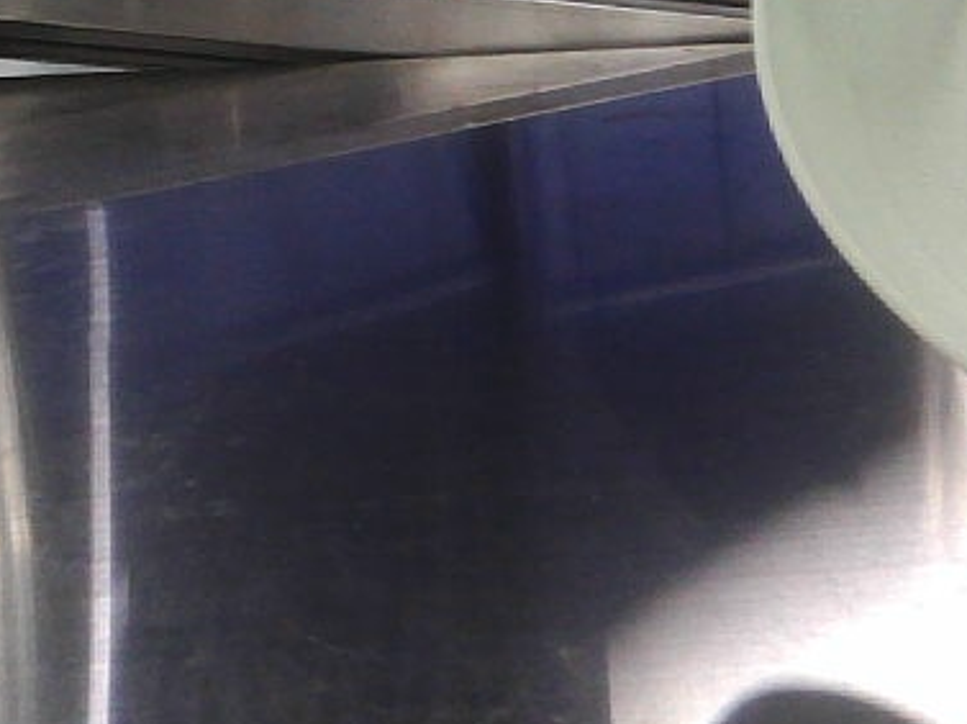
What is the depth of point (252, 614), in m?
0.280
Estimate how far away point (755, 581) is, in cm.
28.8
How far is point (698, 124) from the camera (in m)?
0.803
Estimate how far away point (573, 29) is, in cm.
69.8
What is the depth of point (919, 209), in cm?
25.1
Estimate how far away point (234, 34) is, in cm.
67.0
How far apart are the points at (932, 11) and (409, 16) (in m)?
0.439
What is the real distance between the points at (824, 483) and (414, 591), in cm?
11.0
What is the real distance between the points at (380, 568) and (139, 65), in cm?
51.6
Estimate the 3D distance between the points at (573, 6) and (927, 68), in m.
0.458
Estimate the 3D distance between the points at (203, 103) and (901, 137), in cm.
49.1
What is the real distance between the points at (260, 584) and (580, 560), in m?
0.074
